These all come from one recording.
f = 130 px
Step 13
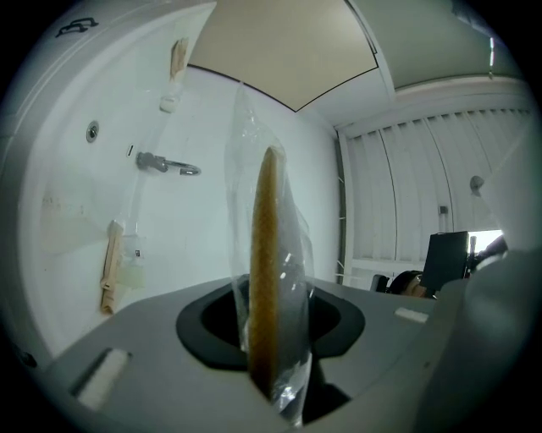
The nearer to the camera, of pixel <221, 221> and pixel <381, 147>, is pixel <221, 221>.
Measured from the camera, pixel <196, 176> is 53.2 cm away.
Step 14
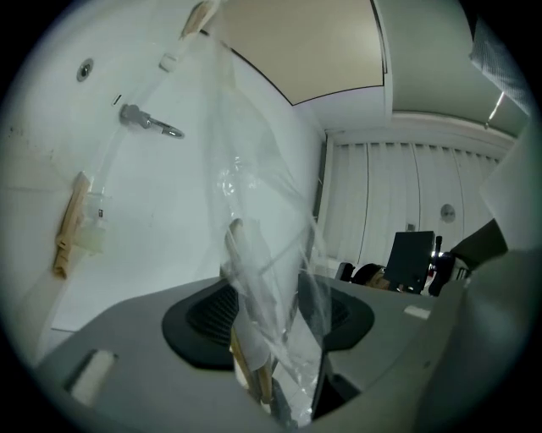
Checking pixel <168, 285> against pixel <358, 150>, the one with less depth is pixel <168, 285>.
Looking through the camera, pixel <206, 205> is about 58.4 cm away.
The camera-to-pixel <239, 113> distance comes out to 64.2 cm.
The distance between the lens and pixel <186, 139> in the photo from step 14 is 45.5 cm.
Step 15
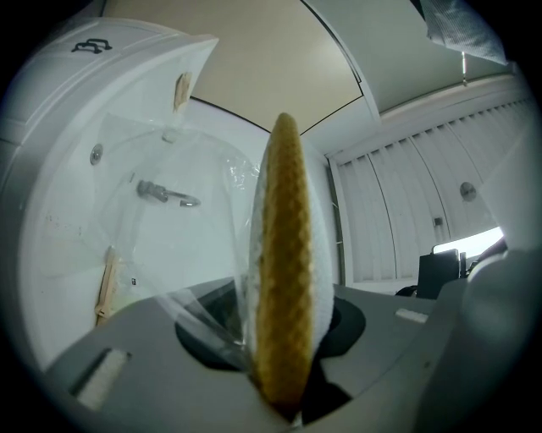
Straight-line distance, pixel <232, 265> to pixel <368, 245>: 158.6 cm.
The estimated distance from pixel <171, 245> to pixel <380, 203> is 204.3 cm.
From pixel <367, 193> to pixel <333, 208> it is 52.0 cm.
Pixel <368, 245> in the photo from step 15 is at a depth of 133.5 cm.
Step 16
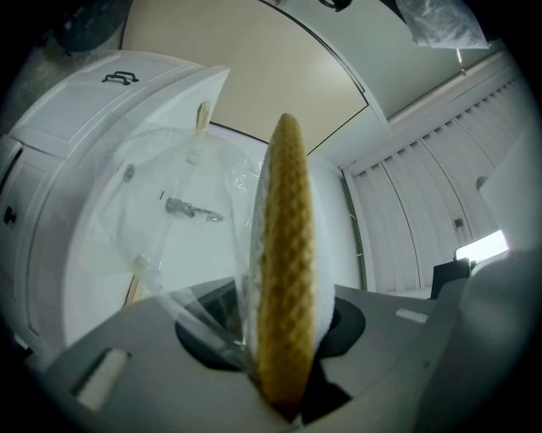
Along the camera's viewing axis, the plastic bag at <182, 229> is 52.0 cm out.
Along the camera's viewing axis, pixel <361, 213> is 149.8 cm out.
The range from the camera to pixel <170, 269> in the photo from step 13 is 43.3 cm.
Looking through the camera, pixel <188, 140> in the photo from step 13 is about 50.0 cm away.
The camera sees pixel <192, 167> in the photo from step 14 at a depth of 50.1 cm.
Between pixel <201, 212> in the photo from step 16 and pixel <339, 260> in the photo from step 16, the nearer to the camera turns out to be pixel <201, 212> in the photo from step 16.
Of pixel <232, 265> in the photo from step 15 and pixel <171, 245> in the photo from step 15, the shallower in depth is pixel <171, 245> in the photo from step 15.
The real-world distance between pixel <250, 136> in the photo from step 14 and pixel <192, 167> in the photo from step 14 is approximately 43.5 cm.
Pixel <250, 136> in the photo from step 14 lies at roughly 74.0 cm from the camera.
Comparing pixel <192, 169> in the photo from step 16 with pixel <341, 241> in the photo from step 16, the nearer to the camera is pixel <192, 169> in the photo from step 16.
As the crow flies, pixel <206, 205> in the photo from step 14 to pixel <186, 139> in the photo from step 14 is 32.2 cm.
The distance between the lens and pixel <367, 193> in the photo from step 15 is 148.7 cm.
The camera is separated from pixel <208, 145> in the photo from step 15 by 65.9 cm.
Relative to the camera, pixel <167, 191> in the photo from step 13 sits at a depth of 45.0 cm.
